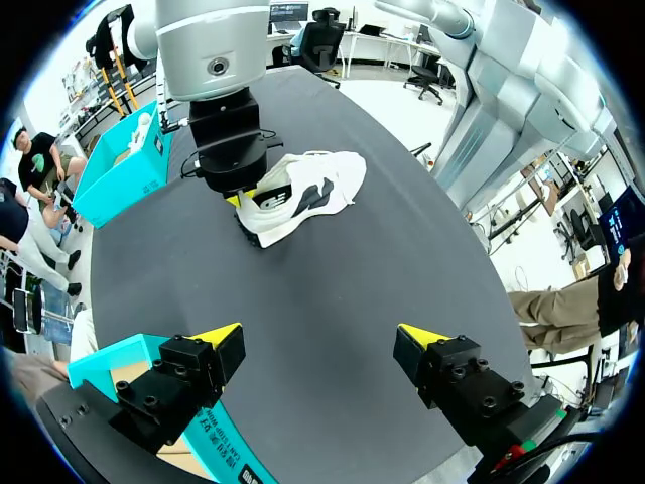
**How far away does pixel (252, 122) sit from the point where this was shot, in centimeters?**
17.8

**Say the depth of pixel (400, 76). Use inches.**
105.0

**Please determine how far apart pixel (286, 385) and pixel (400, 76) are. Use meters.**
4.287

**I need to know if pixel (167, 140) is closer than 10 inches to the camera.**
Nope

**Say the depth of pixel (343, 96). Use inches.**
25.7

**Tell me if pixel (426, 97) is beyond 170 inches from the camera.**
Nope

